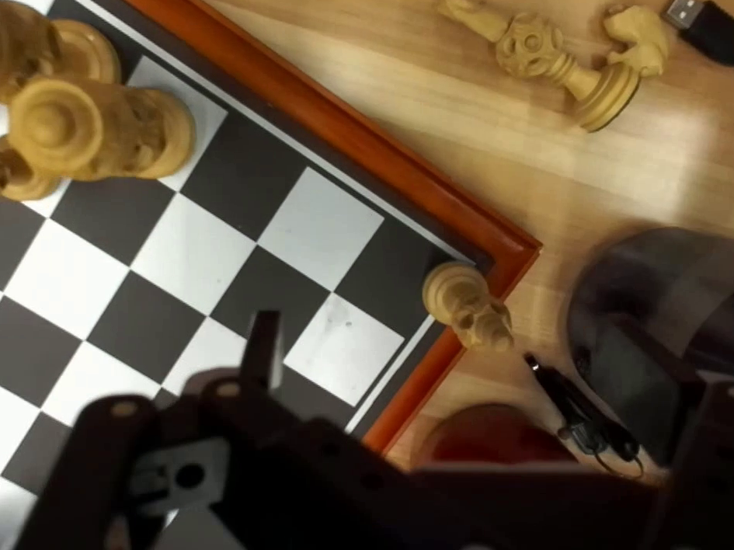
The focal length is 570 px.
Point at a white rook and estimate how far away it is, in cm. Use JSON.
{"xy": [81, 130], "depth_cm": 13.7}
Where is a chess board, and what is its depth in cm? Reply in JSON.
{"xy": [67, 259], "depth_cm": 24.6}
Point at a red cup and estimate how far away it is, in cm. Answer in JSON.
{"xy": [493, 433], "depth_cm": 26.5}
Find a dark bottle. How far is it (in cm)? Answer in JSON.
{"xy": [623, 271], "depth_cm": 25.6}
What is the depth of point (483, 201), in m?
0.267
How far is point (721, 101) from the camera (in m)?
0.263
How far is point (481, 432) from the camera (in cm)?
26.7
